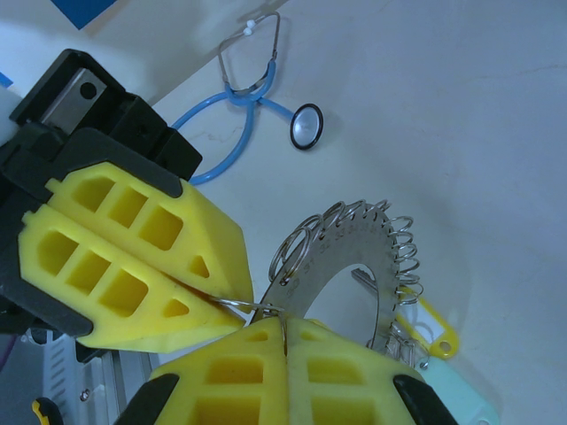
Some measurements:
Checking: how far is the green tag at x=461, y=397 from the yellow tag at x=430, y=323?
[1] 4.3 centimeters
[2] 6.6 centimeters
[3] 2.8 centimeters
1
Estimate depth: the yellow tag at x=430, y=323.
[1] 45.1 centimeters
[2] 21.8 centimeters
2
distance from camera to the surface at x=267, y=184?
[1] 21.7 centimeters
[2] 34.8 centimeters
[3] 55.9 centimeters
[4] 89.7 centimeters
2
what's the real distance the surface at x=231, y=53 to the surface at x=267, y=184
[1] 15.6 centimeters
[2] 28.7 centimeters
2
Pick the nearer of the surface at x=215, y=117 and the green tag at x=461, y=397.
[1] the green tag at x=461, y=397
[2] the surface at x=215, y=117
1
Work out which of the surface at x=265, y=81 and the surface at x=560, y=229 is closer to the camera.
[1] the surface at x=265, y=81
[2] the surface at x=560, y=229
2
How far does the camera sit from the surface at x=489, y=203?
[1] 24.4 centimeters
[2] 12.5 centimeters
1
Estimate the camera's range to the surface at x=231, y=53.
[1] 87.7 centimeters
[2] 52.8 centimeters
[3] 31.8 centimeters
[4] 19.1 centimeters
2
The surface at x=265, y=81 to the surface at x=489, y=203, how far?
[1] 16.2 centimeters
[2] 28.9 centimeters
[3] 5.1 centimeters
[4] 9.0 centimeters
2
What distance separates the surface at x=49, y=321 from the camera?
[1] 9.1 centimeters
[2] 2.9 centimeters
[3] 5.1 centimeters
1
